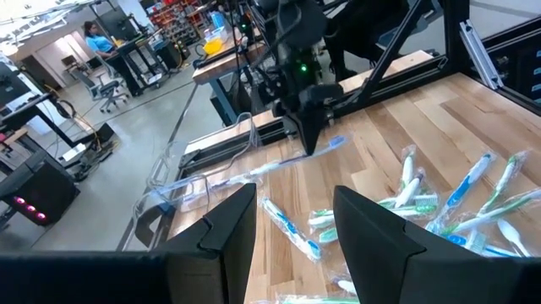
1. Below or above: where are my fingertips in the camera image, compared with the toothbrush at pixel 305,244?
above
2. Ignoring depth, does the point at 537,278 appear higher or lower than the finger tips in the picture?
lower
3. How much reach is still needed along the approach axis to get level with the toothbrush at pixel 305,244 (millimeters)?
261 millimeters
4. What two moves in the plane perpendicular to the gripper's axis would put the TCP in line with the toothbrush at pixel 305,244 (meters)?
0.041 meters right and 0.226 meters down
